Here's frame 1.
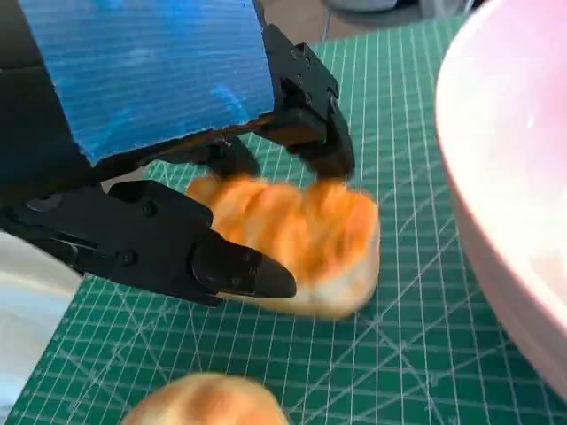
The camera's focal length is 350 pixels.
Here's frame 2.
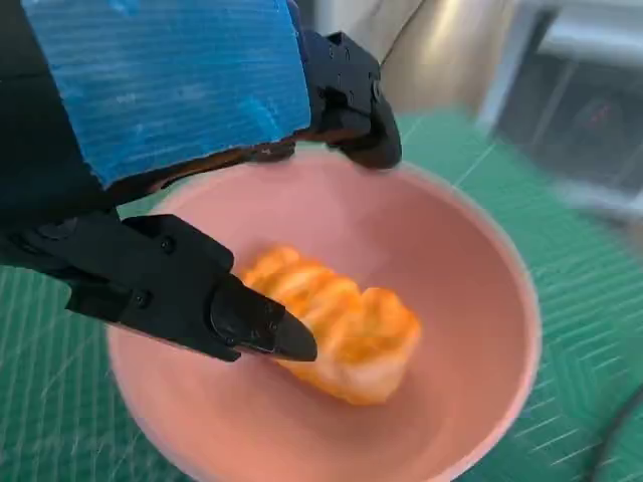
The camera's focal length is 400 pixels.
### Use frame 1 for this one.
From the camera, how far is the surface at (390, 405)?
roughly 13.7 cm

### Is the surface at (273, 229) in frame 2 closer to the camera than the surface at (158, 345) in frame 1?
no

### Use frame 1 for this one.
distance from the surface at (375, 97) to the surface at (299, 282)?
roughly 19.2 cm

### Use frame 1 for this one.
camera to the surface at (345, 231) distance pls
roughly 14.2 cm

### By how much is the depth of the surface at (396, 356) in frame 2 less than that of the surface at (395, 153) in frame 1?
3.3 cm

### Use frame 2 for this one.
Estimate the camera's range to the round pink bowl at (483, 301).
roughly 21.5 cm

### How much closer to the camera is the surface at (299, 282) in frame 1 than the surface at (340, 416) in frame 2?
7.2 cm

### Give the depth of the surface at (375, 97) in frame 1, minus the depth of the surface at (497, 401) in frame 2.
10.4 cm

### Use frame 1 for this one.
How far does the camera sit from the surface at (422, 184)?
roughly 20.5 cm

